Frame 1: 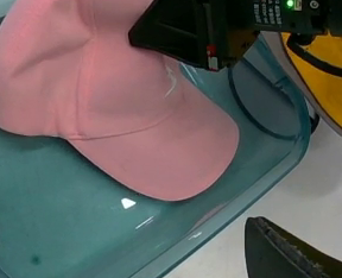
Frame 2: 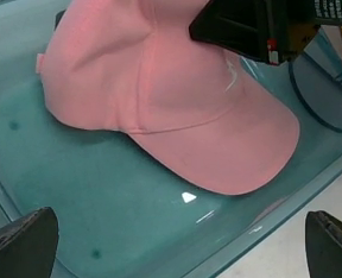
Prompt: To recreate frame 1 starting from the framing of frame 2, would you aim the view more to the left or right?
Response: right

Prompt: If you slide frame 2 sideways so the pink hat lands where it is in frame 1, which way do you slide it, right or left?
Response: left

